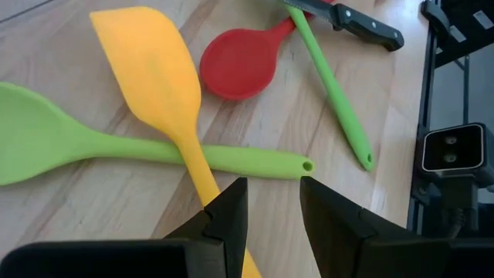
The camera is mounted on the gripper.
Q1. Should a rope on the knife at x=367, y=28 be pulled leftwards to centre it in the frame?
A1. Yes

Q2. If the aim is to nudge the yellow spatula at x=158, y=85 so it ends up further from the knife at x=367, y=28, should the gripper contact the yellow spatula at x=158, y=85 on its left or right side from the camera's perspective?
A2. Right

Q3. Dragging both straight at the camera, does the knife at x=367, y=28 reach it after the yellow spatula at x=158, y=85?
A3. Yes

